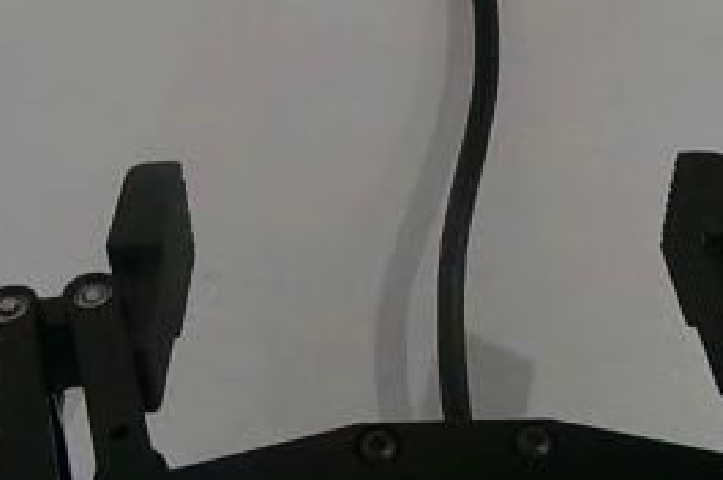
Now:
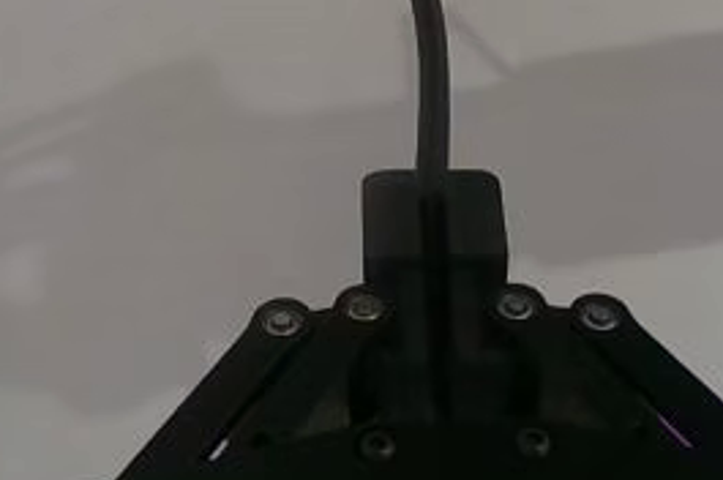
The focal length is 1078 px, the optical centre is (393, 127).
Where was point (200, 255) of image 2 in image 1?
out of view
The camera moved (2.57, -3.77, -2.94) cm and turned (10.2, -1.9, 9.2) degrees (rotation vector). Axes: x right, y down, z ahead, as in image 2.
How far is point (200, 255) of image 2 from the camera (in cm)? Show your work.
Match in image 1: out of view, so can't triangulate
Estimated depth ≈ 30.4 cm
